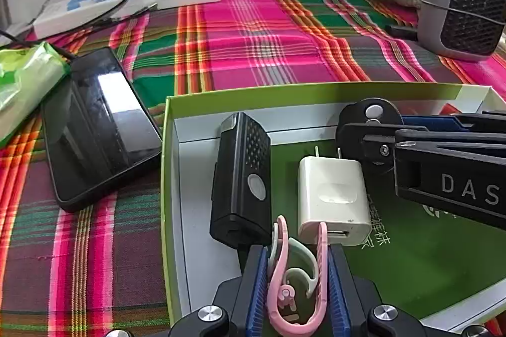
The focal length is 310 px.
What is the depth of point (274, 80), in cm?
22.4
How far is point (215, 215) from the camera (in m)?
0.122
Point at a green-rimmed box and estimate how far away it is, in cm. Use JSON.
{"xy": [451, 271], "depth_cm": 14.0}
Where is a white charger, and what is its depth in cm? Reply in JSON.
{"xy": [331, 185], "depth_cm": 14.1}
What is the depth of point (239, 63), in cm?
23.4
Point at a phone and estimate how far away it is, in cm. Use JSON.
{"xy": [100, 135], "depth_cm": 16.1}
